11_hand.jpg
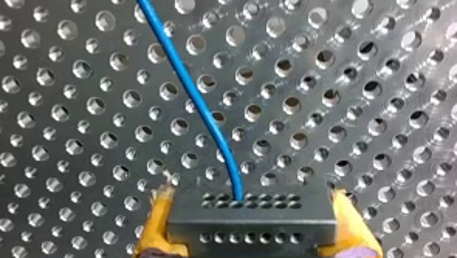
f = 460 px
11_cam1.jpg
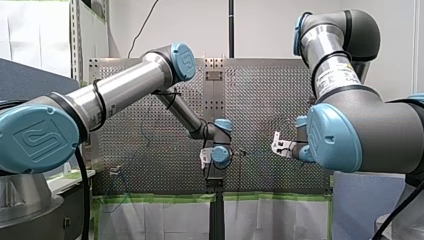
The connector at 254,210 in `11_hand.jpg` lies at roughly 11.1 cm from the camera.
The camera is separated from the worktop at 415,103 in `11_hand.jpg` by 23.0 cm.
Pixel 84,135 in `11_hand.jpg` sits 25.4 cm from the camera.
